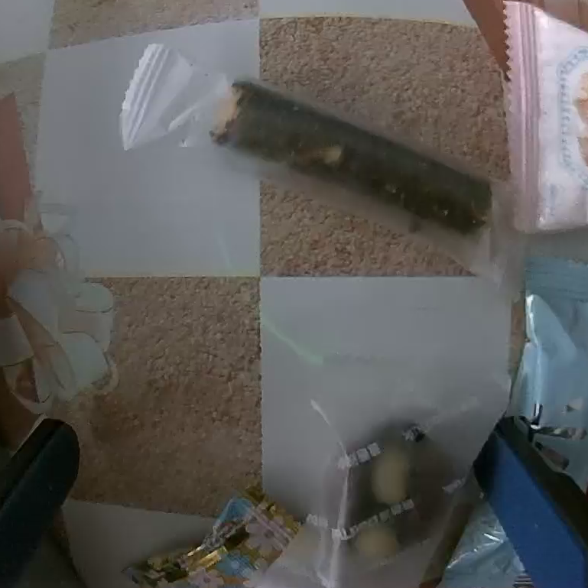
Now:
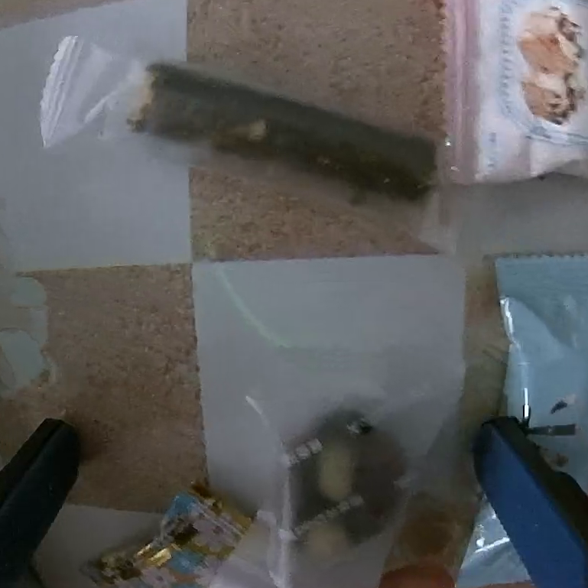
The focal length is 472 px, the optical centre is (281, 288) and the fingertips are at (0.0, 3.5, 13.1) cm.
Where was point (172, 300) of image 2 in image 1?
[239, 311]
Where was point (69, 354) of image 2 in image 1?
[133, 358]
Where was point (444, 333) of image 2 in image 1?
[492, 352]
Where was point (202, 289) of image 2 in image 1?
[268, 301]
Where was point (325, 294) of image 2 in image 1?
[384, 311]
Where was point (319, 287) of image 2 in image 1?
[379, 303]
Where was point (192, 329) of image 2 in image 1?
[257, 339]
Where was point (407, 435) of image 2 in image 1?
[457, 444]
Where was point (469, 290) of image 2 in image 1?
[515, 313]
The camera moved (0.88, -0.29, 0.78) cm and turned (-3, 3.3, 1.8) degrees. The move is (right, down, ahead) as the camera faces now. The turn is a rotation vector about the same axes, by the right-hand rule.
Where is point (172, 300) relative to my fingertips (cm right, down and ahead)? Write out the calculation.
In image 1: (239, 311)
Lens distortion: small
With the camera's turn undone = (239, 311) rotated by (3, -3.3, -1.8) degrees = (212, 288)
Parallax in x = 212 - 172 = 40 px
Pixels from centre = 212 - 281 = -69 px
Depth = (focal length · move right - pixels from centre · move ahead) / parallax = (472 · 0.88 - (-69) · 0.78) / 40 = (415.36 - (-53.82)) / 40 = 469.18 / 40 = 11.7 cm
Right of the camera = (x - centre x) · depth / focal length = (172 - 281) · 11.7 / 472 = -2.7 cm
Down from the camera = (y - centre y) · depth / focal length = (300 - 288) · 11.7 / 472 = 0.3 cm
From the fingertips = (right, down, depth) - fingertips = (-2.7, 0.3, 11.7) - (0.0, 3.5, 13.1) = (-2.7, -3.2, -1.4) cm
Between the fingers? no
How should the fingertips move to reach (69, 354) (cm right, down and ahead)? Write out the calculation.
In image 1: (133, 358)
Lens distortion: too large to triangulate
Estimated depth ≈ 11.3 cm
Right of the camera ≈ -5.5 cm
Down from the camera ≈ 1.7 cm
From the fingertips = (right, down, depth) - fingertips = (-5.5, 1.7, 11.3) - (0.0, 3.5, 13.1) = (-5.5, -1.8, -1.8) cm
Between the fingers? no
